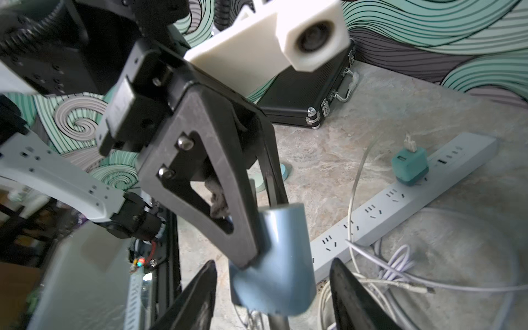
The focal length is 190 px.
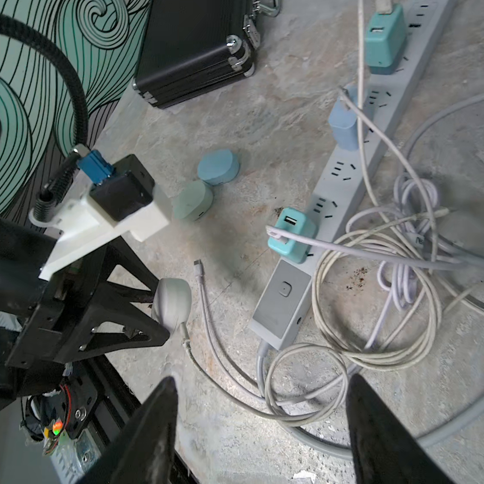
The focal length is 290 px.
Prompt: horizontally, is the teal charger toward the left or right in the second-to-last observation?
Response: right

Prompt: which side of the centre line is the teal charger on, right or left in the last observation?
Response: right

